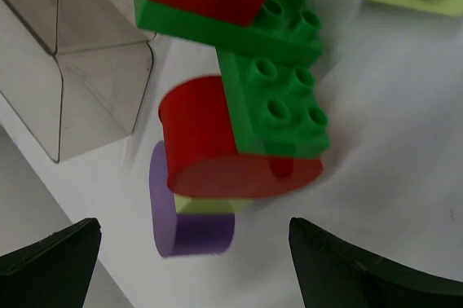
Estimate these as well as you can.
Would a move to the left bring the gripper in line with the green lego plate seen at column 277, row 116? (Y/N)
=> N
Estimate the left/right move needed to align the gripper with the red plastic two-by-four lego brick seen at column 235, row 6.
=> 0.014 metres to the right
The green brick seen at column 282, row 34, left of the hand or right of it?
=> right
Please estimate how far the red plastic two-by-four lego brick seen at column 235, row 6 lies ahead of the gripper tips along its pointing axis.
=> 0.012 metres
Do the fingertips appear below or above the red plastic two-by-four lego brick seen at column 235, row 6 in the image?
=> below
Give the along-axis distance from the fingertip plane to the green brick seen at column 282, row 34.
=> 0.016 metres
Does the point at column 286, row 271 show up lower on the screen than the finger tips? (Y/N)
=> Y
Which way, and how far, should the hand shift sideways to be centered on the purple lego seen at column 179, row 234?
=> 0.006 metres to the left
